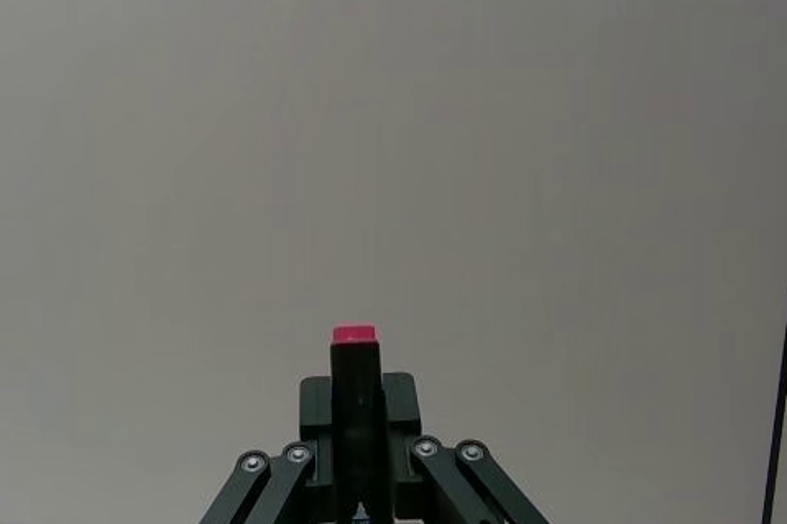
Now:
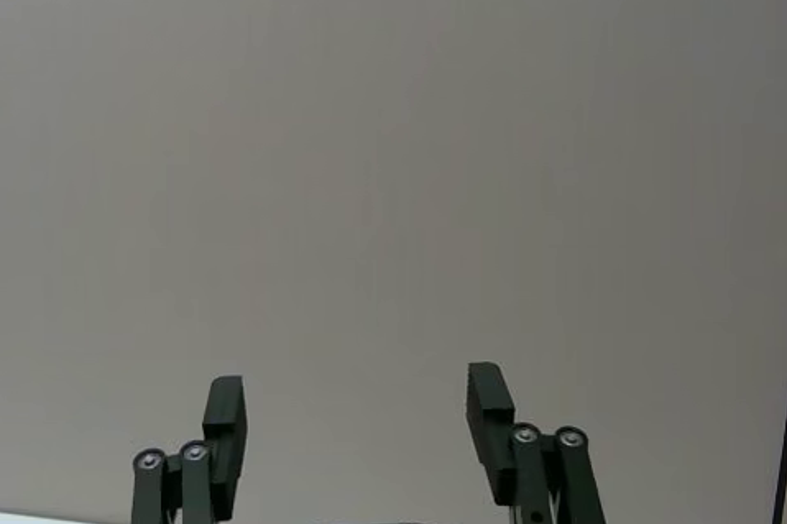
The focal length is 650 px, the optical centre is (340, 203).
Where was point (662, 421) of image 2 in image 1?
[653, 427]
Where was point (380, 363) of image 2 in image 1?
hidden
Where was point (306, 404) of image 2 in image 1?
hidden
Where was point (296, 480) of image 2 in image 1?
hidden
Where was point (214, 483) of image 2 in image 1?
on the gripper
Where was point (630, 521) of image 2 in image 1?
out of view
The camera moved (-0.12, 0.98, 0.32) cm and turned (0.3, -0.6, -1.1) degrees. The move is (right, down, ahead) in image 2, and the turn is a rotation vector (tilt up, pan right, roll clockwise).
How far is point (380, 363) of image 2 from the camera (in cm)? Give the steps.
Match in image 1: hidden, so can't triangulate
Estimated depth ≈ 34.1 cm
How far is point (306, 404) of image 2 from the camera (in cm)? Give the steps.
Match in image 1: hidden, so can't triangulate
Estimated depth ≈ 35.5 cm
